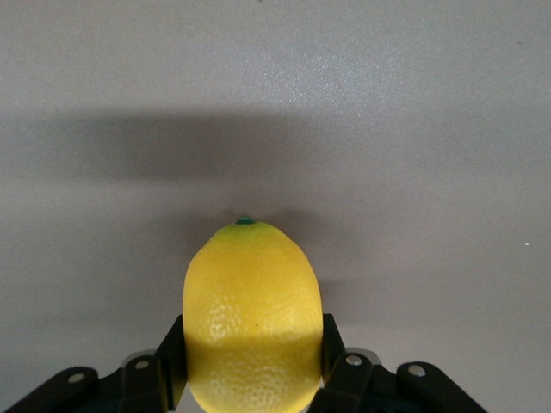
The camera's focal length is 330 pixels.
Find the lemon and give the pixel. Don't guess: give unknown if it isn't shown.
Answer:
252,317
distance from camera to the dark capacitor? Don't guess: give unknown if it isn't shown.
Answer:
unknown
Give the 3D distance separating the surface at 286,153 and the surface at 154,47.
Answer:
about 2.8 inches
